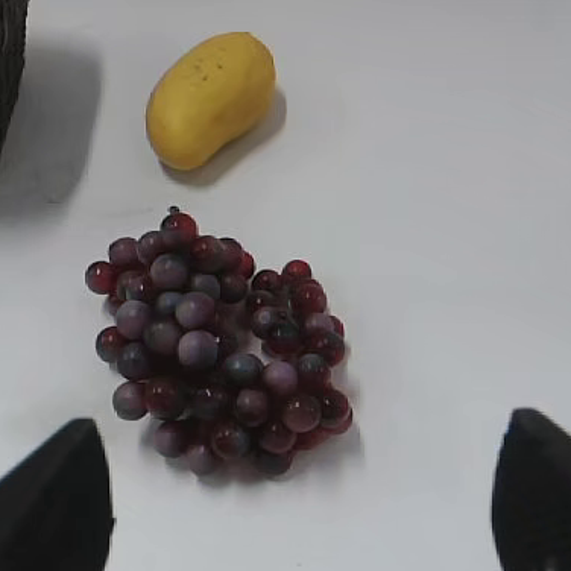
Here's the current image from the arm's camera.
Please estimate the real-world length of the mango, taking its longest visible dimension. Maybe 99 millimeters.
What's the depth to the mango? 451 millimeters.
